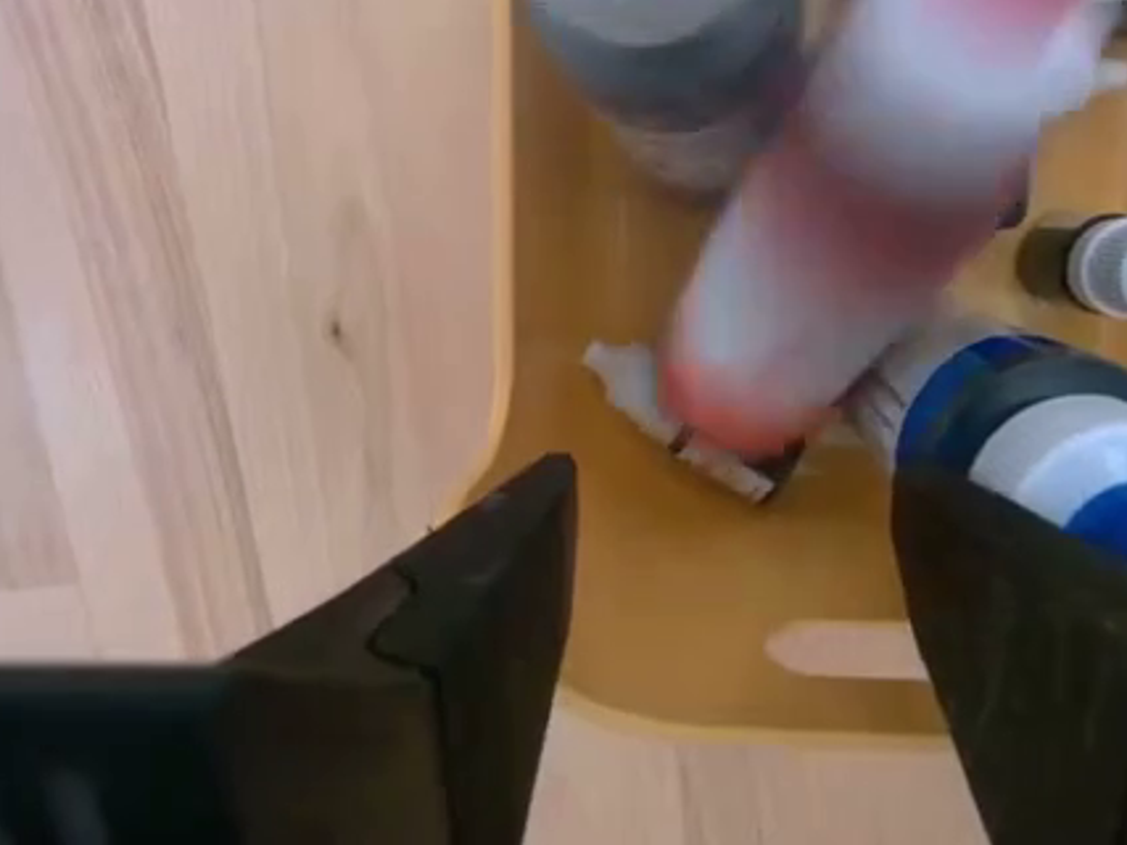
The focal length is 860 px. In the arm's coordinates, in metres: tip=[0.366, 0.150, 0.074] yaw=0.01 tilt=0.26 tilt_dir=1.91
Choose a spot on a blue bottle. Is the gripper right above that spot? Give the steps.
Blue bottle: pixel (1091, 471)
Going straight down, the gripper lands at: (734, 437)
Offset right in the image ≈ 0.037 m
Offset up in the image ≈ 0.011 m (as if seen from straight overhead; perspective puts the point's pixel below the landing spot)
Image right, in the arm's axes = (cos(yaw), sin(yaw)) = (cos(0.01), sin(0.01)) = (1.000, 0.010)
Image up, in the arm's axes = (-sin(yaw), cos(yaw)) = (-0.010, 1.000)
Move = offset right × image right + offset up × image up = 0.037 × (1.000, 0.010) + 0.011 × (-0.010, 1.000) = (0.037, 0.011) m
New position = tip + move = (0.366, 0.150) + (0.037, 0.011) = (0.403, 0.161) m
Length of the move = √(0.037² + 0.011²) = 0.039 m
Lined up (within 0.02 m)? 0.039 ≥ 0.02, so no
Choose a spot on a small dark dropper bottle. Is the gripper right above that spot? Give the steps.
Small dark dropper bottle: pixel (1123, 268)
Going straight down, the gripper lands at: (734, 437)
Offset right in the image ≈ 0.065 m
Offset up in the image ≈ 0.033 m
Image right, in the arm's axes = (cos(yaw), sin(yaw)) = (cos(0.01), sin(0.01)) = (1.000, 0.010)
Image up, in the arm's axes = (-sin(yaw), cos(yaw)) = (-0.010, 1.000)
Move = offset right × image right + offset up × image up = 0.065 × (1.000, 0.010) + 0.033 × (-0.010, 1.000) = (0.065, 0.034) m
New position = tip + move = (0.366, 0.150) + (0.065, 0.034) = (0.431, 0.184) m
Length of the move = √(0.065² + 0.034²) = 0.073 m
Lined up (within 0.02 m)? 0.073 ≥ 0.02, so no
